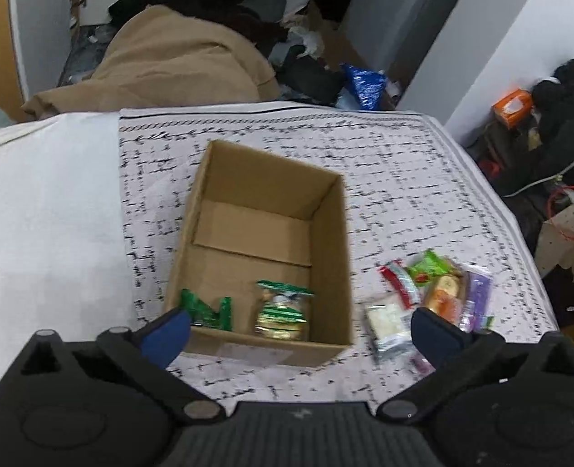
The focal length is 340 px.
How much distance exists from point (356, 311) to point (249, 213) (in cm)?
18.3

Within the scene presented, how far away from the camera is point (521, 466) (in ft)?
0.116

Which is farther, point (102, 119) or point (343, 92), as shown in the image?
point (343, 92)

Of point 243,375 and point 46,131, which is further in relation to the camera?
point 46,131

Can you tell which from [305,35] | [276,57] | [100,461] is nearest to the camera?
[100,461]

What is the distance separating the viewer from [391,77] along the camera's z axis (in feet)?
4.531

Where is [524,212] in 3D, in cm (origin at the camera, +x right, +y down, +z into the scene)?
(75.1, -6.4, 87.5)

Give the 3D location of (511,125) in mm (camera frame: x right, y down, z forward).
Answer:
(787, -382, 951)

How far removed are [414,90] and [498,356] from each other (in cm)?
125.5

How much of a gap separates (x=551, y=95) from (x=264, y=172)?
102.0cm

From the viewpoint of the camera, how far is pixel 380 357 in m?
0.373

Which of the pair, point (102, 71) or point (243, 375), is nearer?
point (243, 375)

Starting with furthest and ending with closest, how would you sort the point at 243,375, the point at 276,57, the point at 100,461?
the point at 276,57 → the point at 243,375 → the point at 100,461

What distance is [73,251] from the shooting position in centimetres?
34.0

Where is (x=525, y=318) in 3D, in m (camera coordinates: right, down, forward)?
(0.421, 0.153, 0.476)

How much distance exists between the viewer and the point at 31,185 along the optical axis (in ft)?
1.200

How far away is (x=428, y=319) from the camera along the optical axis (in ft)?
0.380

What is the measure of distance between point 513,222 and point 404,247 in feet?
1.002

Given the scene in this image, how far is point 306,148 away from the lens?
536 mm

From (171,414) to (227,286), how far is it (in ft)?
1.017

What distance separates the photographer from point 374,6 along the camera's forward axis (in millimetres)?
1324

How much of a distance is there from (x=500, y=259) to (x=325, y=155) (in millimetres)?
371

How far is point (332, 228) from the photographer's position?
36.6 cm
